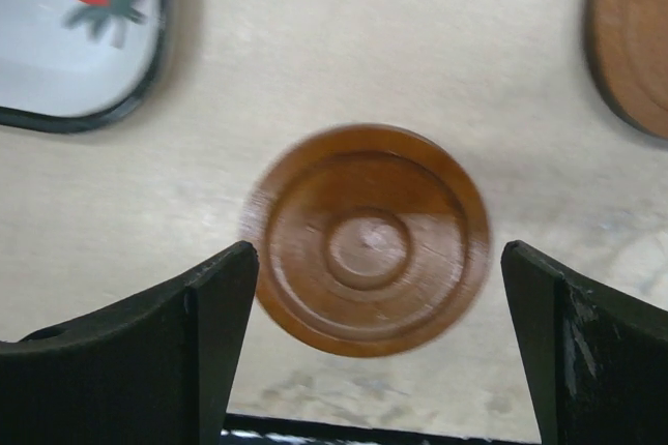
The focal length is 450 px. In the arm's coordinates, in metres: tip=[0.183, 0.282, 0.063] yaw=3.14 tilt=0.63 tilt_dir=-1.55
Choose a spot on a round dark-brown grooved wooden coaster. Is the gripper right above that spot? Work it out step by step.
Round dark-brown grooved wooden coaster: pixel (365, 219)
Spot straight below the gripper: (382, 208)
Error right in the picture: about -0.008 m
Error up in the picture: about -0.006 m
Picture right, in the arm's axes = (cos(yaw), sin(yaw)) = (cos(3.14), sin(3.14)) = (-1.000, 0.002)
Picture up, in the arm's axes = (-sin(yaw), cos(yaw)) = (-0.002, -1.000)
Move = error right * picture right + error up * picture up = -0.008 * (-1.000, 0.002) + (-0.006) * (-0.002, -1.000) = (0.008, 0.006) m
Goal = tip + move = (0.183, 0.282) + (0.008, 0.006) = (0.191, 0.288) m
Length of the move = sqrt(0.008^2 + 0.006^2) = 0.010 m
Lined up (within 0.02 m)? 0.010 < 0.02, so yes
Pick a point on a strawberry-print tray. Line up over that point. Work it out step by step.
Strawberry-print tray: pixel (51, 12)
Spot straight below the gripper: (382, 208)
Error right in the picture: about -0.126 m
Error up in the picture: about 0.080 m
Picture right, in the arm's axes = (cos(yaw), sin(yaw)) = (cos(3.14), sin(3.14)) = (-1.000, 0.002)
Picture up, in the arm's axes = (-sin(yaw), cos(yaw)) = (-0.002, -1.000)
Move = error right * picture right + error up * picture up = -0.126 * (-1.000, 0.002) + 0.080 * (-0.002, -1.000) = (0.126, -0.080) m
Goal = tip + move = (0.183, 0.282) + (0.126, -0.080) = (0.309, 0.202) m
Length of the move = sqrt(0.126^2 + (-0.080)^2) = 0.149 m
Lined up before the move (within 0.02 m)? 0.149 >= 0.02, so no
